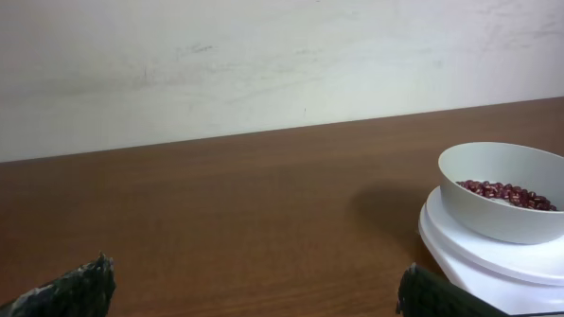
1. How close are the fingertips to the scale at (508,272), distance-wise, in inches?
10.3 in
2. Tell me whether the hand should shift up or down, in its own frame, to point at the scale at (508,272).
down
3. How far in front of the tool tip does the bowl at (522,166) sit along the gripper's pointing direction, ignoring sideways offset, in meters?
0.214 m
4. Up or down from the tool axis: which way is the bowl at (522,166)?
down
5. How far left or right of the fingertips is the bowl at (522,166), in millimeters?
right by 270 mm
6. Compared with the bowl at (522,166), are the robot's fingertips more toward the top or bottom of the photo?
bottom
